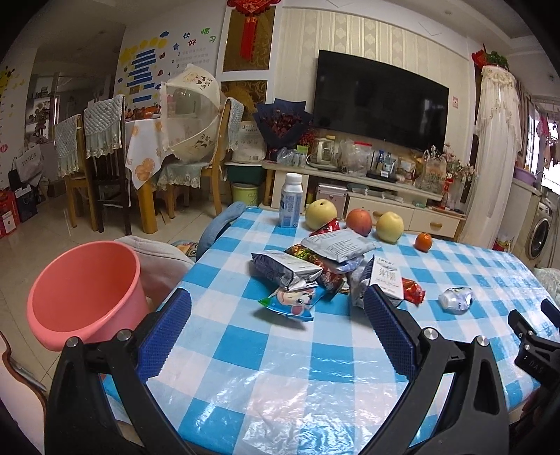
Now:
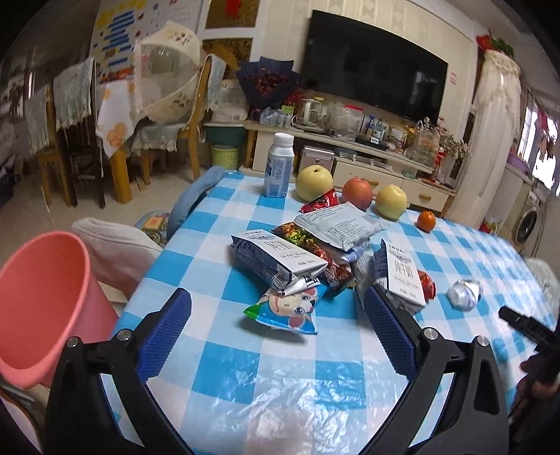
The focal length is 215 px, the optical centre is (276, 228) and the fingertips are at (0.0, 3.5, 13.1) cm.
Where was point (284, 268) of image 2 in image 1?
[288, 269]
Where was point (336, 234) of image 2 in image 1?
[332, 250]
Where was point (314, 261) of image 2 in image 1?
[312, 267]
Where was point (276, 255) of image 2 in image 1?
[283, 262]
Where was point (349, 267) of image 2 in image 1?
[345, 277]
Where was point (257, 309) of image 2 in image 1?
[268, 301]
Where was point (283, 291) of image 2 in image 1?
[288, 287]
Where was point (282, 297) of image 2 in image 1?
[287, 292]
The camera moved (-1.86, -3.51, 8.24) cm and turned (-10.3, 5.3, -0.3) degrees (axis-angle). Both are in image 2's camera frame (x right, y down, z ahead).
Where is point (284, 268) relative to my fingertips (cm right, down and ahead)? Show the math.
Match in image 1: (288, 269)
Lens distortion: small
Corrected for the turn = (288, 269) rotated by (10.3, -5.3, 0.3) degrees = (268, 230)
Parallax in y = 230 - 268 = -38 px
Pixels from centre = 230 - 228 = 2 px
Depth = (focal length × move down - pixels from centre × move ahead) / parallax = (215 × (-3.51) - 2 × 8.24) / (-38) = (-754.65 - 16.48) / (-38) = -771.13 / (-38) = 20.3 cm
Right of the camera = (x - centre x) × depth / focal length = (284 - 276) × 20.3 / 215 = 0.8 cm
Down from the camera = (y - centre y) × depth / focal length = (268 - 228) × 20.3 / 215 = 3.8 cm
From the fingertips = (right, down, depth) - fingertips = (0.8, 3.8, 20.3) - (0.0, 3.5, 13.1) = (0.8, 0.3, 7.2) cm
Between the fingers? no
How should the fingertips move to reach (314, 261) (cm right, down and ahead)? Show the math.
Match in image 1: (312, 267)
Lens distortion: small
Corrected for the turn = (312, 267) rotated by (10.3, -5.3, 0.3) degrees = (291, 228)
Parallax in y = 228 - 261 = -33 px
Pixels from centre = 228 - 228 = 0 px
Depth = (focal length × move down - pixels from centre × move ahead) / parallax = (215 × (-3.51) - 0 × 8.24) / (-33) = (-754.65 - 0) / (-33) = -754.65 / (-33) = 22.9 cm
Right of the camera ≈ 4.2 cm
Down from the camera ≈ 3.6 cm
From the fingertips = (right, down, depth) - fingertips = (4.2, 3.6, 22.9) - (0.0, 3.5, 13.1) = (4.2, 0.1, 9.8) cm
Between the fingers? no
